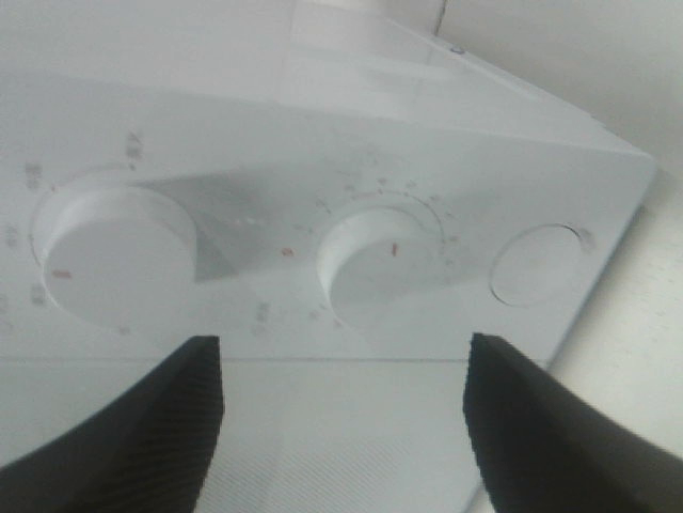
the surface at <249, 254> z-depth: 0.16 metres
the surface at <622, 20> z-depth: 0.22 metres
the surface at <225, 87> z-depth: 0.14 metres
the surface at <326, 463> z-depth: 0.23 metres
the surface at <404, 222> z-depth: 0.16 metres
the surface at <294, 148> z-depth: 0.15 metres
